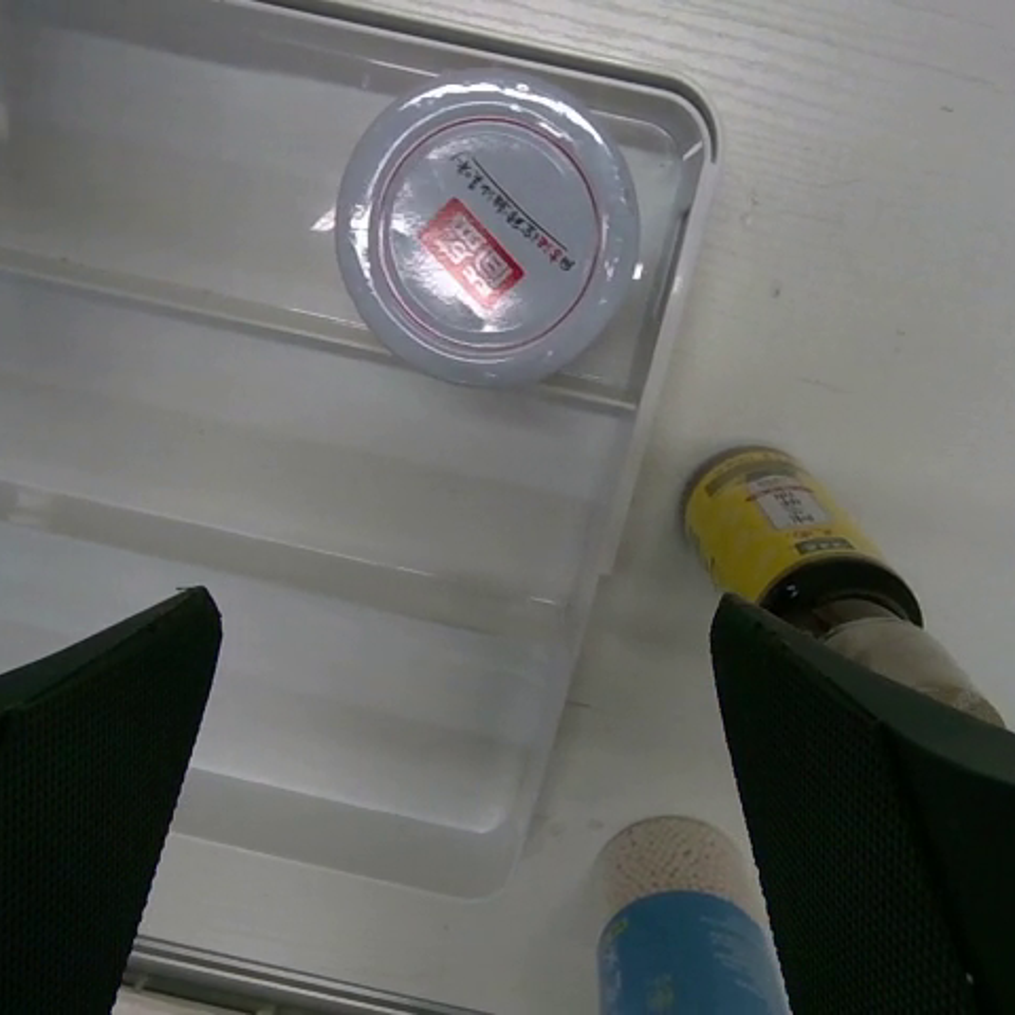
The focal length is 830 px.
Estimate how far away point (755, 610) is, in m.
0.135
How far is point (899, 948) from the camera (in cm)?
8.1
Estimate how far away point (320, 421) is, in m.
0.277
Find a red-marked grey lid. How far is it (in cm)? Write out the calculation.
Location: (485, 201)
Edge pixels: (487, 72), (487, 383)
Apparent span = 383 − 72 = 311 px
Actual span ≈ 5.9 cm
Depth = focal length × actual span ÷ apparent span = 830 × 5.9 ÷ 311 = 15.7 cm
